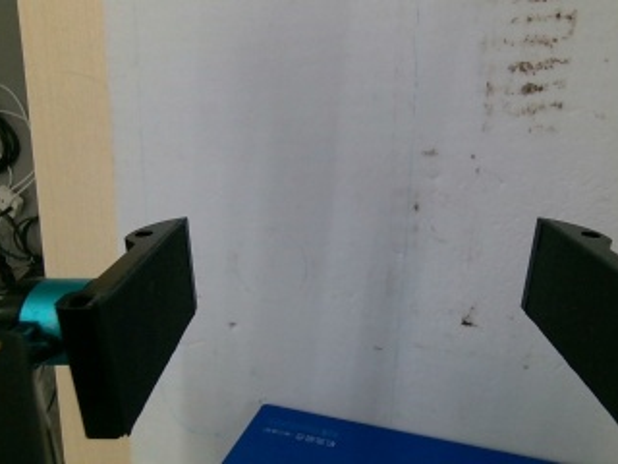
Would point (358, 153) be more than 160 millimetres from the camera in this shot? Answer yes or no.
Yes.

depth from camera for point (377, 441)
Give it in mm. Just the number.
262

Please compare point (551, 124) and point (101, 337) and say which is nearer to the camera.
point (101, 337)

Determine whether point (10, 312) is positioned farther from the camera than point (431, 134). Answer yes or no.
No.

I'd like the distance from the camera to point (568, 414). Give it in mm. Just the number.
241

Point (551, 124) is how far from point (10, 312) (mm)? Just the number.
239

